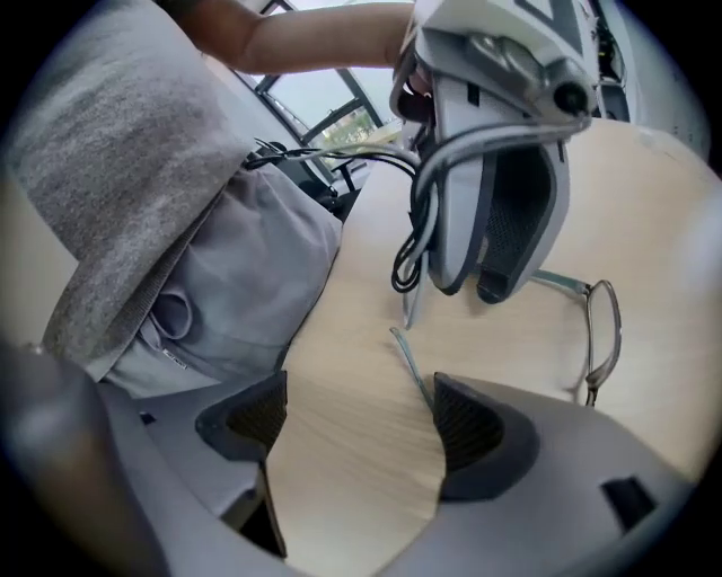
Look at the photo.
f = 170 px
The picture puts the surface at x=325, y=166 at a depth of 1.848 m.
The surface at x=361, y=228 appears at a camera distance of 0.259 m.
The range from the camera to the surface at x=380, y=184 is 0.312 m.
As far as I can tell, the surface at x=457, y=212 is 0.086 m from the camera.
